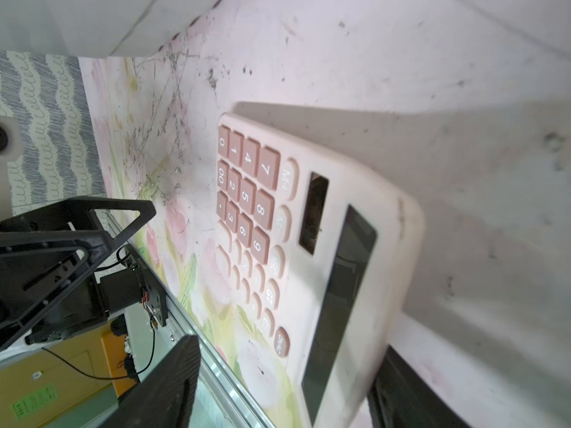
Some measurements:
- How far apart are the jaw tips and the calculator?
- 4.7 centimeters
